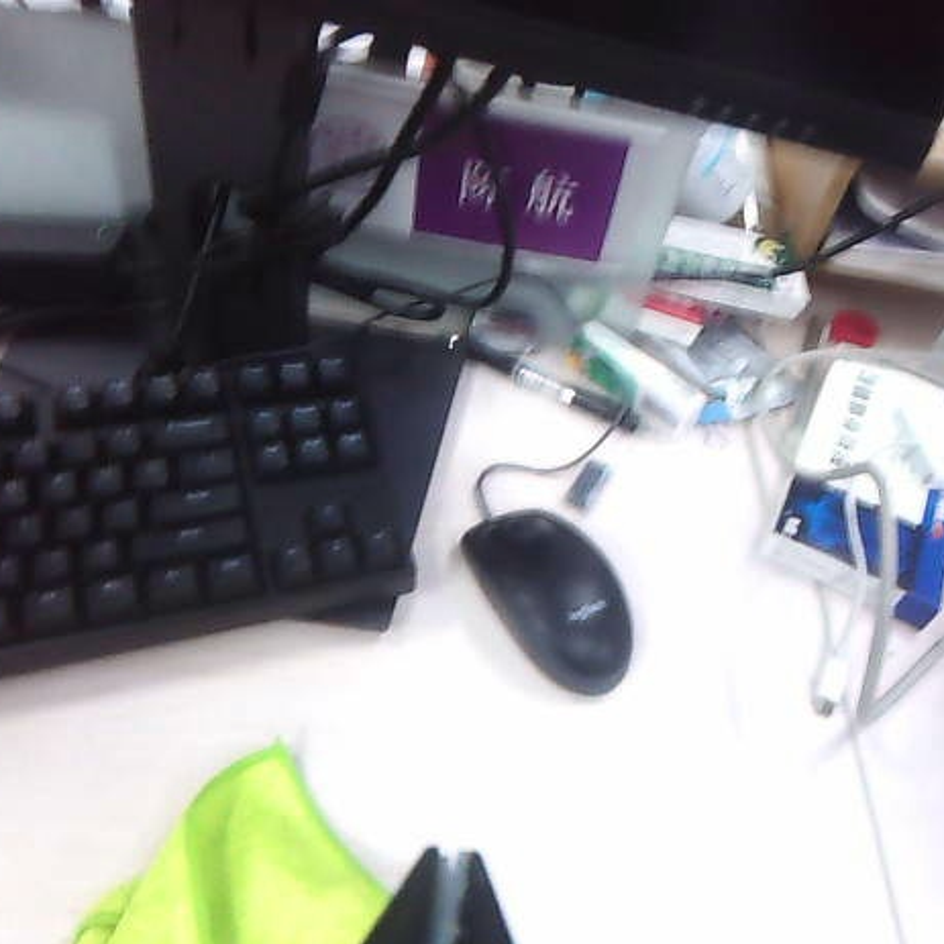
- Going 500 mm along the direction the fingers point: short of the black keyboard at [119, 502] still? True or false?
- false
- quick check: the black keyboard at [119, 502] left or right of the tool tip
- left
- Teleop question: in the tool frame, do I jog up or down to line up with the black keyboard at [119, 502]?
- down
